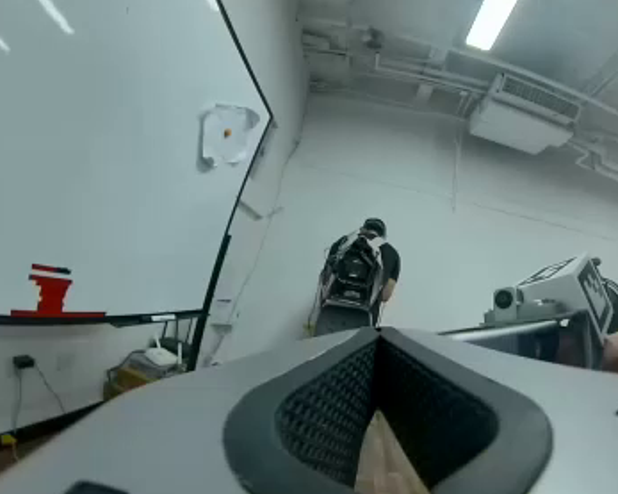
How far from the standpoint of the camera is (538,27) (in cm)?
115.1

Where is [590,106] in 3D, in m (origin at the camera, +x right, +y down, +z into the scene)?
(2.746, -1.305, 1.496)

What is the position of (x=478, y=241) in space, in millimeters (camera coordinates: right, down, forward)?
(1804, -2, 2541)

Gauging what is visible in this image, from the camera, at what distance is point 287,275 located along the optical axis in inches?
101.33

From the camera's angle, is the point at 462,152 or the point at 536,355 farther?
the point at 462,152

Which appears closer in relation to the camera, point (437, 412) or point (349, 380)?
point (437, 412)

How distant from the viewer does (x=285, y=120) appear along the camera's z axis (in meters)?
2.640

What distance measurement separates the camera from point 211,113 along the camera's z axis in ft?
3.241

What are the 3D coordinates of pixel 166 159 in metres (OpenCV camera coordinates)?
(-0.504, -0.281, 0.885)

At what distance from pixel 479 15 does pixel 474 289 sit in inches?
100.66

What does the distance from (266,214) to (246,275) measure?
590 millimetres

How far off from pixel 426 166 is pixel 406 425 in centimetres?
294.0

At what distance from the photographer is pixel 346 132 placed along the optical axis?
2631mm

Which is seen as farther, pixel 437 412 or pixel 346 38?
pixel 346 38

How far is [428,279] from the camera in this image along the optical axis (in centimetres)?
254.1

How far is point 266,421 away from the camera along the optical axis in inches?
2.48

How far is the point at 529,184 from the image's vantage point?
252.1 centimetres

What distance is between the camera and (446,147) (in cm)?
260.7

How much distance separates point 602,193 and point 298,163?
429.7 centimetres

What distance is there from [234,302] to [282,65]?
85.50 inches

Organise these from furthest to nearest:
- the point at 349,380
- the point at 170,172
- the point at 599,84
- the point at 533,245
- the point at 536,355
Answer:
the point at 533,245
the point at 599,84
the point at 170,172
the point at 536,355
the point at 349,380

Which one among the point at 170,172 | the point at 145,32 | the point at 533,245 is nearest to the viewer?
the point at 145,32

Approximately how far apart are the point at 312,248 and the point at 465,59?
2291 millimetres
